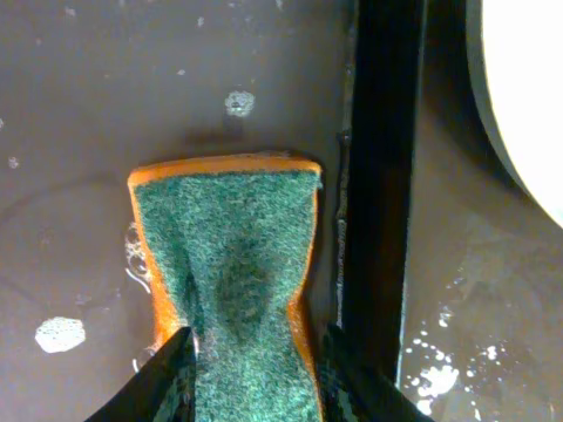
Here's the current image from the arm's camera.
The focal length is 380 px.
Tell me how far it is between the point at (x=14, y=188) and the point at (x=351, y=273). Measure in m.
Answer:
0.113
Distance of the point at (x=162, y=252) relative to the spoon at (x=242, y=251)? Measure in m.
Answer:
Not visible
The point at (x=19, y=360) — depth? Measure in m.
Answer:
0.120
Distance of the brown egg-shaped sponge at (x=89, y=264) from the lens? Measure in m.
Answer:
No brown egg-shaped sponge in this image
Depth reading at the green-orange sponge at (x=233, y=251)? Measure in m.
Answer:
0.117
